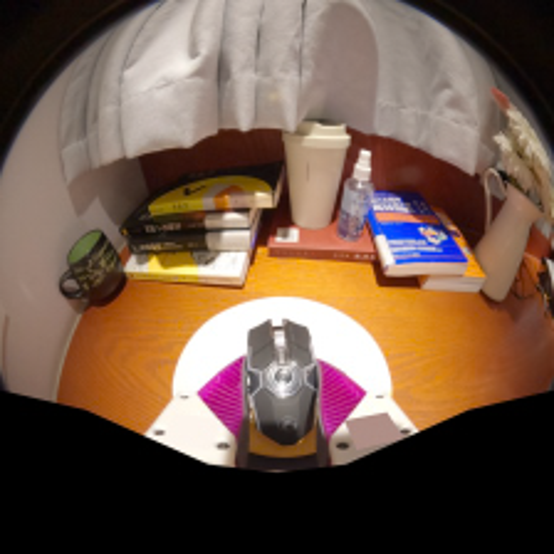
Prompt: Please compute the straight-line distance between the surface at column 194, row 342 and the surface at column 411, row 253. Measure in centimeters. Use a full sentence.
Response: The surface at column 411, row 253 lies at a distance from the surface at column 194, row 342 of about 30.1 cm.

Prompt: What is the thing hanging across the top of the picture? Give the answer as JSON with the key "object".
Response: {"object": "curtain"}

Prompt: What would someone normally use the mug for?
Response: Drinking hot drinks

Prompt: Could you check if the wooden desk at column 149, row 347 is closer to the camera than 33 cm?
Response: yes

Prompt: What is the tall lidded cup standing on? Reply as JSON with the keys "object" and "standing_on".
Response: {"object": "tall lidded cup", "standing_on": "red book"}

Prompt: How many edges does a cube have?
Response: A cube has twelve edges.

